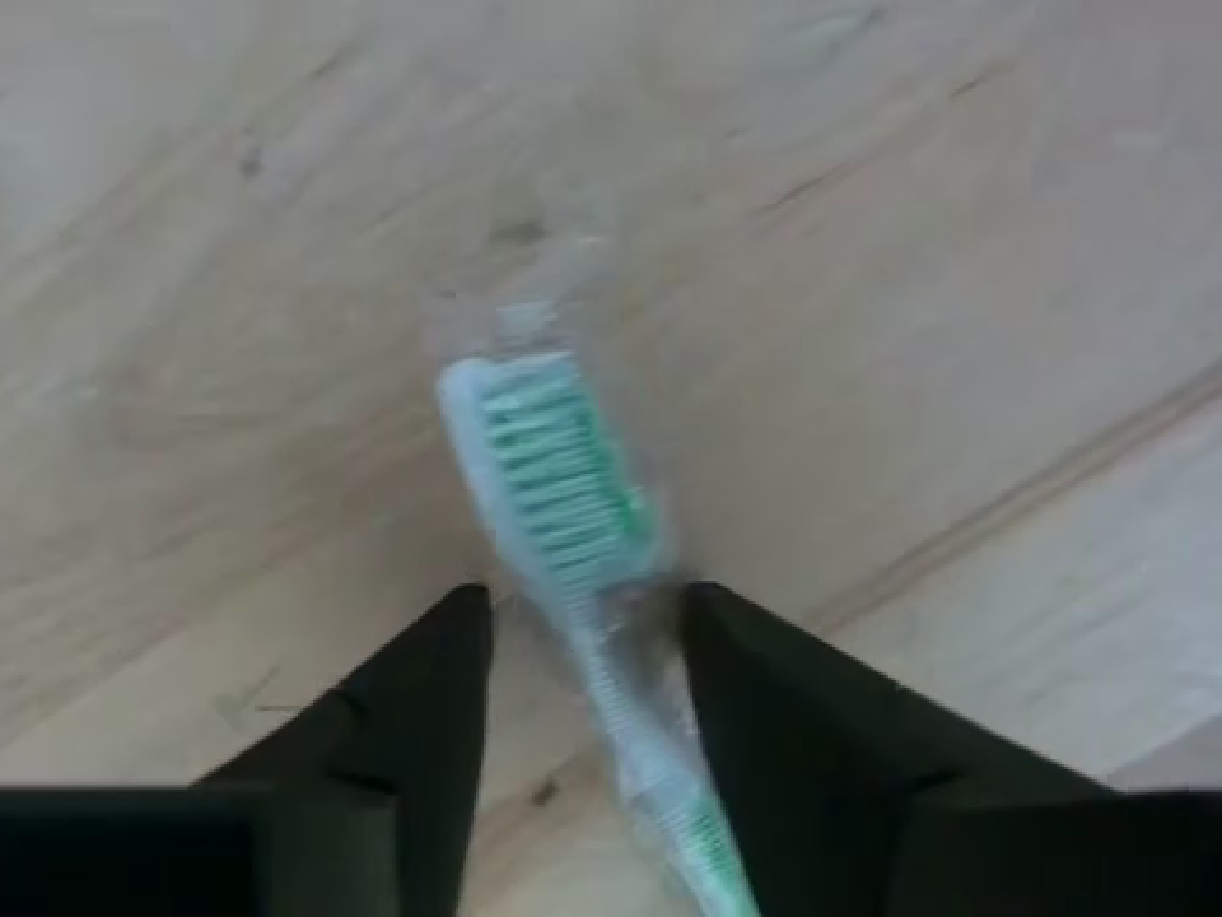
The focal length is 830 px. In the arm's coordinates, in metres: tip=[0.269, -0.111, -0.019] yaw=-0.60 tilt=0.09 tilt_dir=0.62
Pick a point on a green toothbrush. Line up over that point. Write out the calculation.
Green toothbrush: at (558, 485)
Spot straight below the gripper: (578, 610)
Offset right in the picture ≈ -0.004 m
Offset up in the picture ≈ 0.022 m
Picture right, in the arm's axes = (cos(yaw), sin(yaw)) = (cos(-0.60), sin(-0.60)) = (0.825, -0.565)
Picture up, in the arm's axes = (-sin(yaw), cos(yaw)) = (0.565, 0.825)
Move = offset right × picture right + offset up × picture up = -0.004 × (0.825, -0.565) + 0.022 × (0.565, 0.825) = (0.009, 0.020) m
Goal = tip + move = (0.269, -0.111) + (0.009, 0.020) = (0.278, -0.091) m
Distance to move = √(0.009² + 0.020²) = 0.022 m
Already lined up (within 0.02 m)? 0.022 ≥ 0.02, so no
